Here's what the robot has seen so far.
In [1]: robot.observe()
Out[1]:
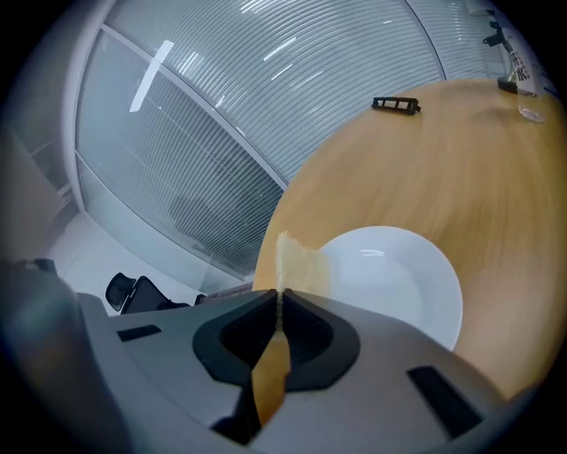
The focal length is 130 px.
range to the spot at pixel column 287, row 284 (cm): 11.4
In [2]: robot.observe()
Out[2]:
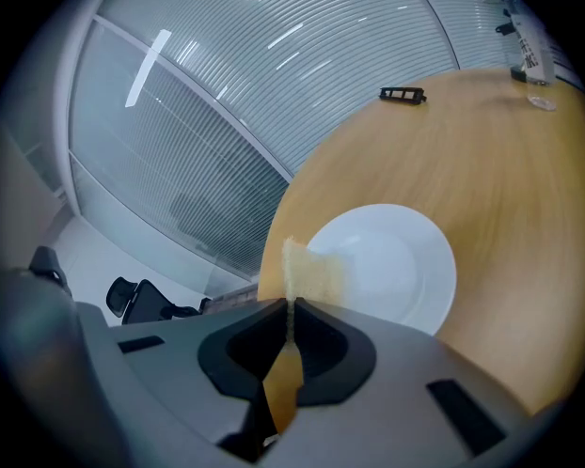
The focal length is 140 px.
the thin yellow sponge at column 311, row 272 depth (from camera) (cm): 12.7
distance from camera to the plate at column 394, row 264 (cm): 10.3
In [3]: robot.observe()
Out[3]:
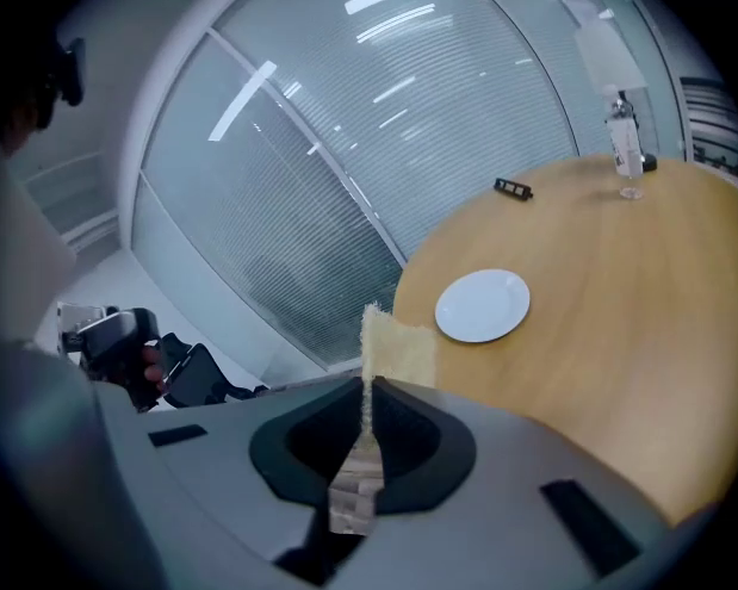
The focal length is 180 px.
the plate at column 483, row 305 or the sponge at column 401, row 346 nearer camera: sponge
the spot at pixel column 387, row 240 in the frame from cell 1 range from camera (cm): 10.7
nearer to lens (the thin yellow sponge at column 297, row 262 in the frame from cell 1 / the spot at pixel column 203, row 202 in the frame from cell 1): thin yellow sponge at column 297, row 262 in the frame from cell 1
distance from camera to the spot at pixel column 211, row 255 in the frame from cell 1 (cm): 114.5
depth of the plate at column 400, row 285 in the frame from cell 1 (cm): 8.2
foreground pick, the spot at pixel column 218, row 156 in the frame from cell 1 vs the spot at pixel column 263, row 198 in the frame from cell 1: spot at pixel column 218, row 156 in the frame from cell 1
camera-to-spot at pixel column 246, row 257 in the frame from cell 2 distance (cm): 118.1
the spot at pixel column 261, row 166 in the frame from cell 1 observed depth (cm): 58.2
